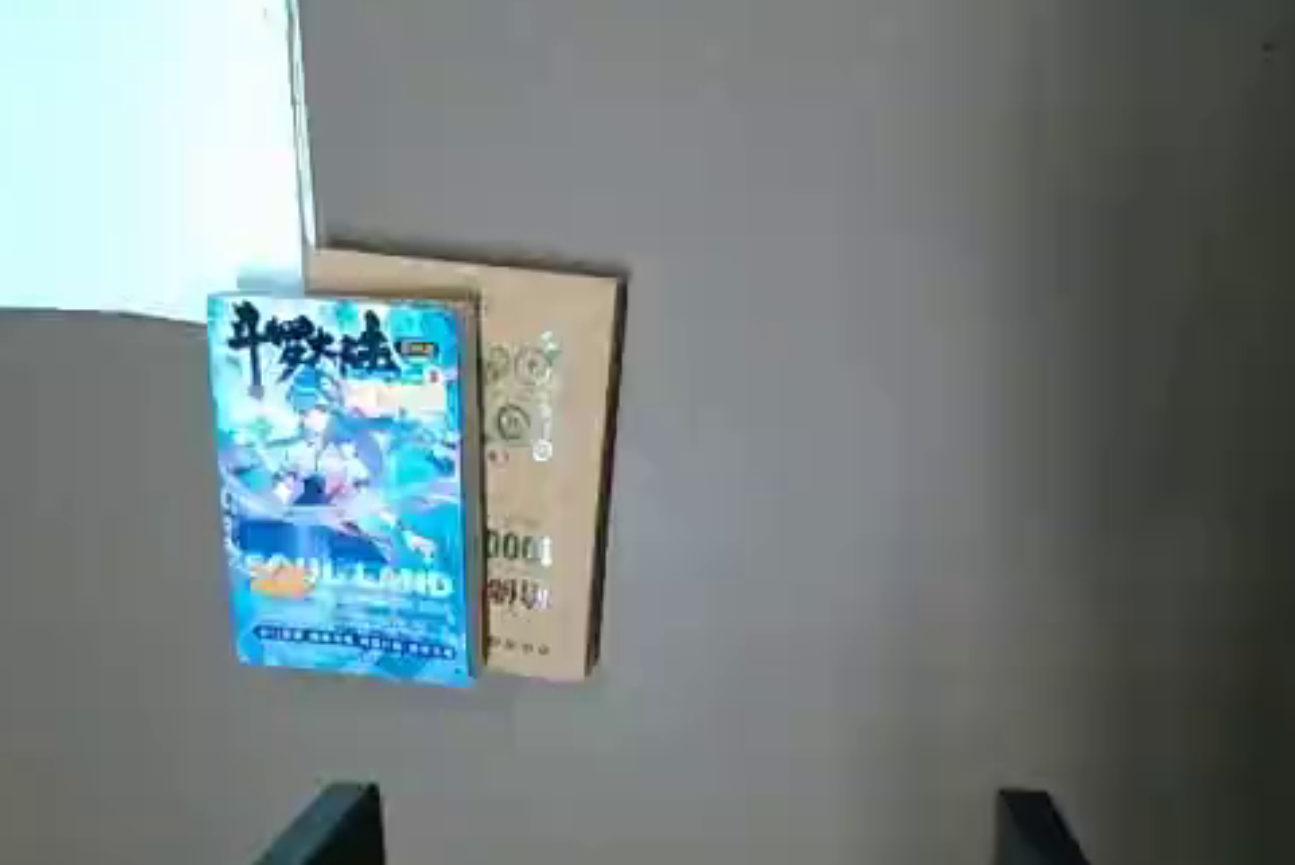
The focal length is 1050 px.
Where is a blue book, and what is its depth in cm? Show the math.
Position in the image: (345, 491)
Edges: (343, 297), (343, 672)
Apparent size = 672 - 297 = 375 px
True size ≈ 21.2 cm
Depth = focal length * true size / apparent size = 1050 * 21.2 / 375 = 59.4 cm
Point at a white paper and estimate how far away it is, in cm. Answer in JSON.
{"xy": [103, 47], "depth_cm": 55.2}
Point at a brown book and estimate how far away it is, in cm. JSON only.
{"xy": [545, 464], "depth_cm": 57.6}
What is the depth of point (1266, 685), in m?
0.589
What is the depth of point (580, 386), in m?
0.564
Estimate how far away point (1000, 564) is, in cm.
58.4
